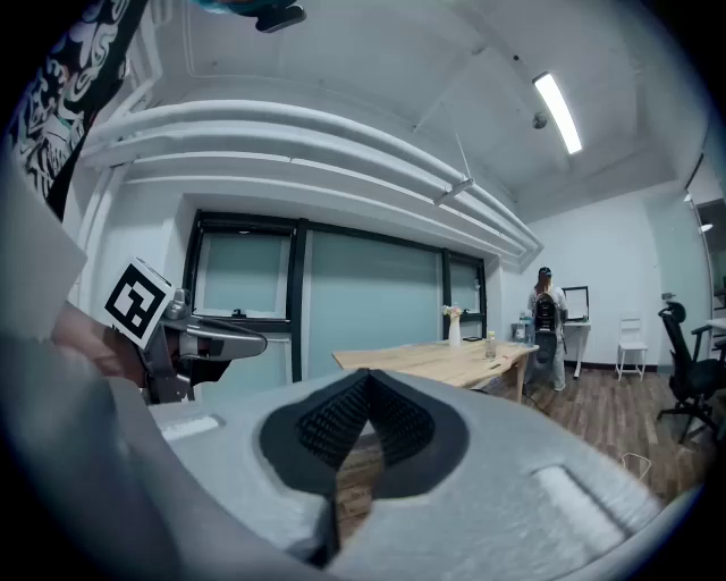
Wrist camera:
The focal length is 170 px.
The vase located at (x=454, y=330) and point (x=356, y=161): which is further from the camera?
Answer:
The vase located at (x=454, y=330).
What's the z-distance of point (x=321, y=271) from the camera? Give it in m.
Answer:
1.505m.
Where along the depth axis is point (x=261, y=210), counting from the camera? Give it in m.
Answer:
1.189m.
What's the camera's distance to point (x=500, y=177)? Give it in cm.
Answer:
228.9cm.
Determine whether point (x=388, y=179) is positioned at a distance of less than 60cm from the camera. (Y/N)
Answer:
N.
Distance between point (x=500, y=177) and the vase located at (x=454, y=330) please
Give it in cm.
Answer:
306.4cm.
